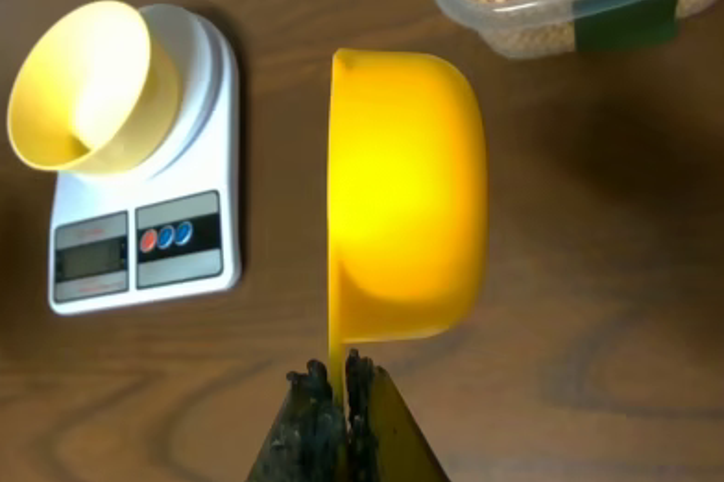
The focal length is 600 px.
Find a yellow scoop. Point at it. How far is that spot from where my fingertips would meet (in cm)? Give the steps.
Where the fingertips would meet: pixel (323, 423), depth ~ 9.5 cm
Yellow scoop: pixel (407, 144), depth ~ 10.0 cm
Ahead = object depth - fingertip depth = 10.0 - 9.5 = 0.5 cm
Right of the fingertips ~ 1.4 cm
Down from the fingertips ~ -4.5 cm
Straight-line distance = sqrt(ahead**2 + right**2 + down**2) = sqrt(0.5**2 + 1.4**2 + (-4.5)**2) = 4.7 cm
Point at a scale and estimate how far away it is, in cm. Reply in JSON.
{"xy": [143, 246], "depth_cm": 39.3}
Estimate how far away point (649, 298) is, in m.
0.277
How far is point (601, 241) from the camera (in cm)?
29.5
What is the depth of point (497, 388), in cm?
29.2
